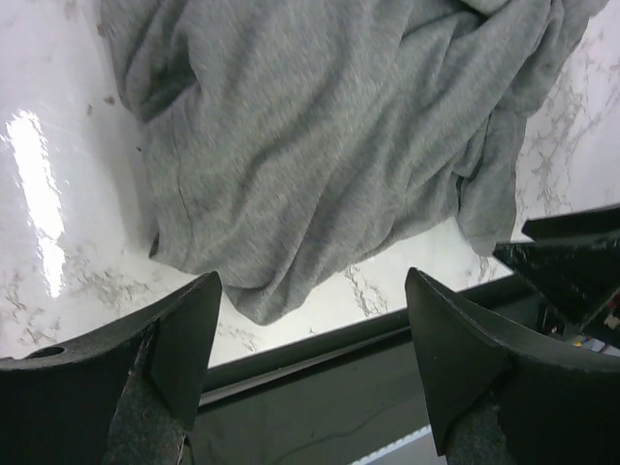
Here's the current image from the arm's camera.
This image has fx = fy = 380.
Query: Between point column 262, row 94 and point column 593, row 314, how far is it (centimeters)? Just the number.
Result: 25.8
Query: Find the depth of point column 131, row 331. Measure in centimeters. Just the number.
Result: 8.8
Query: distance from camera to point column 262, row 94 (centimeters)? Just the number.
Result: 21.4
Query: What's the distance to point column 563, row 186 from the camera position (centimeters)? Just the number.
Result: 41.5
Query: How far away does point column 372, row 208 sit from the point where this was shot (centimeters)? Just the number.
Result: 26.5
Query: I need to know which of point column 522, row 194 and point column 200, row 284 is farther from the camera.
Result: point column 522, row 194
